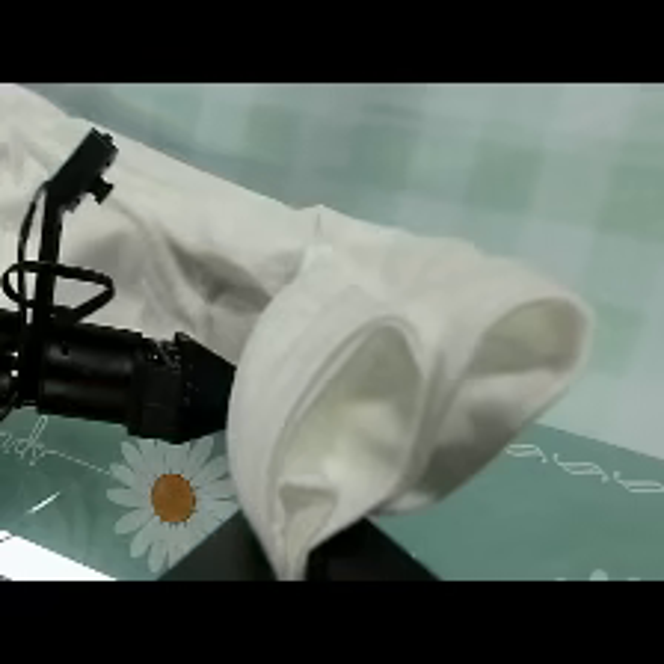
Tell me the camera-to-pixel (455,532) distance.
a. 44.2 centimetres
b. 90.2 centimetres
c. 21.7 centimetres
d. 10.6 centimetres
a. 44.2 centimetres
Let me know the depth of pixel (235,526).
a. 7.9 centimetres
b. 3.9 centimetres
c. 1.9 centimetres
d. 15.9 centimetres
d. 15.9 centimetres
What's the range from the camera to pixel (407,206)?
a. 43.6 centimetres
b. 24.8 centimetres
a. 43.6 centimetres
